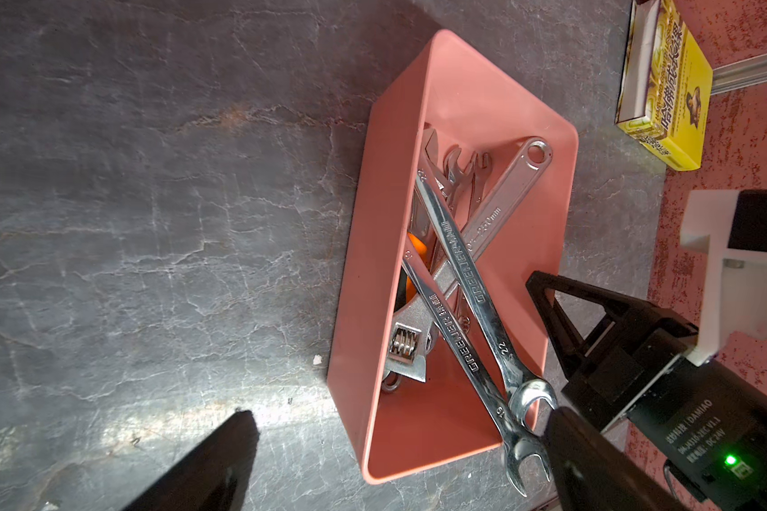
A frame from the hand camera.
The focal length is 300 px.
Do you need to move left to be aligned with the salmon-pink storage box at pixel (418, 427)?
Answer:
no
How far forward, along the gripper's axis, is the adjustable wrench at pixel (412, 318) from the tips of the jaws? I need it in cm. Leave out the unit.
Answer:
12.3
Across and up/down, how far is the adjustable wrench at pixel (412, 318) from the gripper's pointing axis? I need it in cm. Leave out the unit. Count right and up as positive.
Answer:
[0.8, -6.0]
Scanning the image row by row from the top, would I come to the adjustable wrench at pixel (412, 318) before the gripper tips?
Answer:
yes
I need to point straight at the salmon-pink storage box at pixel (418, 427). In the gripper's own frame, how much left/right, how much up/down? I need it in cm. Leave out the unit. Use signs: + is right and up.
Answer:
[1.2, -11.7]
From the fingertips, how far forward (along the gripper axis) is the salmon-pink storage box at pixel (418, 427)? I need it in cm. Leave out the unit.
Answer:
7.9
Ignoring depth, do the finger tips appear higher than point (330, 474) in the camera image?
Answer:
yes
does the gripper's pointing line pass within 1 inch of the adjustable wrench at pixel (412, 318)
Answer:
no
